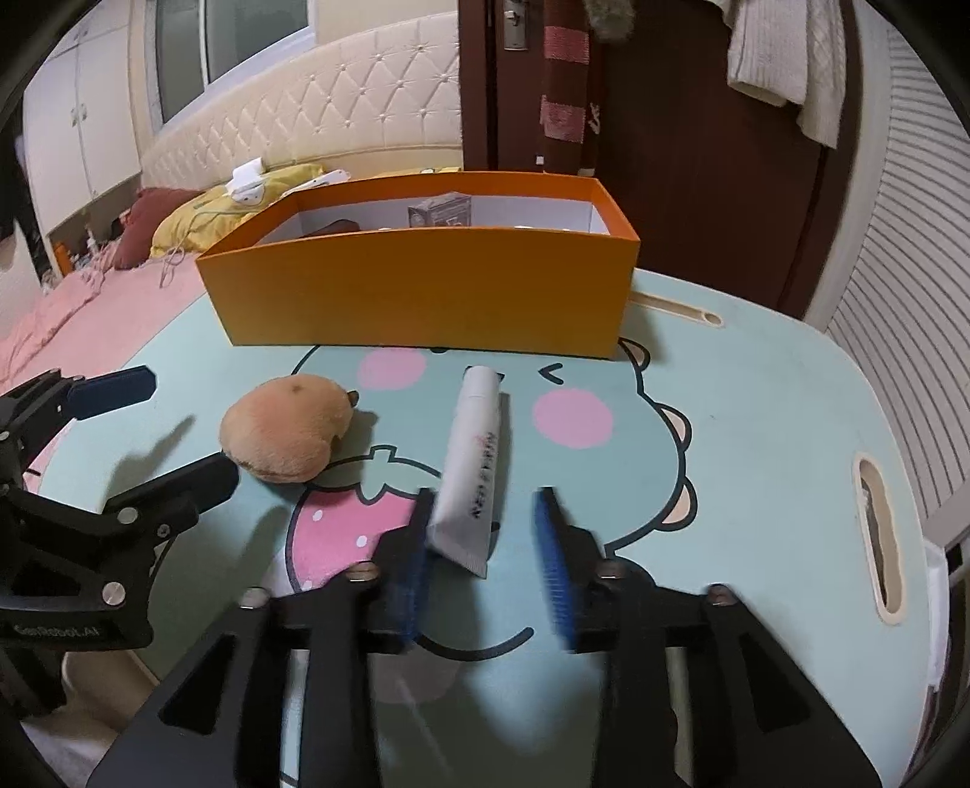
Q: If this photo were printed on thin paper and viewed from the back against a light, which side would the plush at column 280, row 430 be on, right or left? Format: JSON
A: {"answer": "right"}
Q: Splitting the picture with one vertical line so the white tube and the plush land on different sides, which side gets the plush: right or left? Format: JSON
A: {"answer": "left"}
